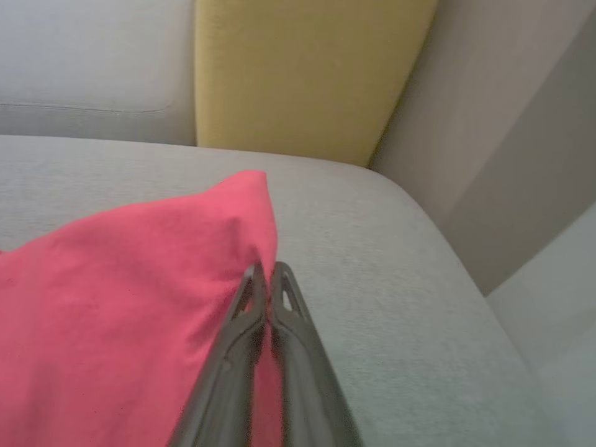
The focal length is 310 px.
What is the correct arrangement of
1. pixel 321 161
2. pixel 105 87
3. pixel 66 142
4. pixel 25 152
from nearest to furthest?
pixel 25 152 → pixel 66 142 → pixel 321 161 → pixel 105 87

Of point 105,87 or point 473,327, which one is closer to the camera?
point 473,327

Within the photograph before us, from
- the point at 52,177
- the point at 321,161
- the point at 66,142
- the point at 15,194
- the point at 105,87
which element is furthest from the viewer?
the point at 105,87

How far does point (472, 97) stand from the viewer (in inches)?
15.68

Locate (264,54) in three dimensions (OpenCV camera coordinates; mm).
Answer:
(-43, -215, 404)

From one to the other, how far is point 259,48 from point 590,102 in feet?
1.194

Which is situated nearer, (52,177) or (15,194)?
(15,194)

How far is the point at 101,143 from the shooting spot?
34.0cm

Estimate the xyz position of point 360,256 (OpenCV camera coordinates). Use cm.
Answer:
(5.8, 3.2, 29.5)

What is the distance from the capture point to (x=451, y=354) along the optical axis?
0.800 feet

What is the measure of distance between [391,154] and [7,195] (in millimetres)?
516

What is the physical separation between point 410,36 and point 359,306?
36.6cm

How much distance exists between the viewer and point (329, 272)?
268mm

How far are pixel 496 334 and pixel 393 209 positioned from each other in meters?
0.168

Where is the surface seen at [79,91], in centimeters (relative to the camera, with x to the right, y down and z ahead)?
(-34.7, -21.2, 46.1)

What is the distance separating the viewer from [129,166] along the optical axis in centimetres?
31.2

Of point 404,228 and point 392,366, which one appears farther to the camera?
point 404,228

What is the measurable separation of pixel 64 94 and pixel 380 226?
512mm

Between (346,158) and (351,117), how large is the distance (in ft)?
0.230

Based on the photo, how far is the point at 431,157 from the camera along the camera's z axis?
45.8 cm

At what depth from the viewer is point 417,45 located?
1.427 ft

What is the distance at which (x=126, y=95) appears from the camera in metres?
0.488

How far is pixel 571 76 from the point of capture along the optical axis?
31.6cm
